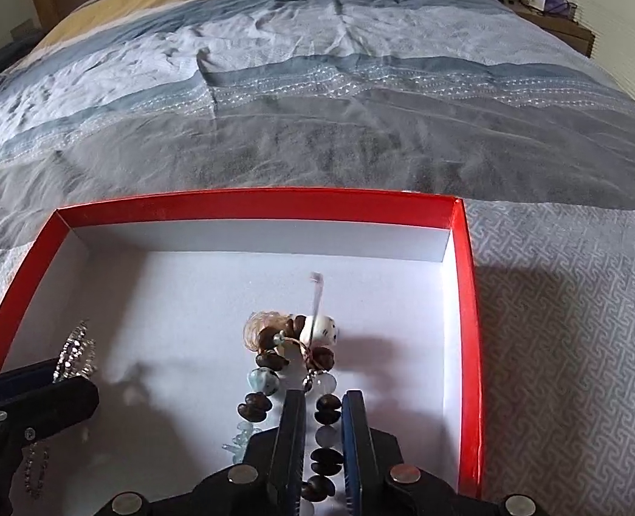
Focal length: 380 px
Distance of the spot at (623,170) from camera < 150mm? no
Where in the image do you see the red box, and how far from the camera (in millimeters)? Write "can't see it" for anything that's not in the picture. (253,199), 151mm
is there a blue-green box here no
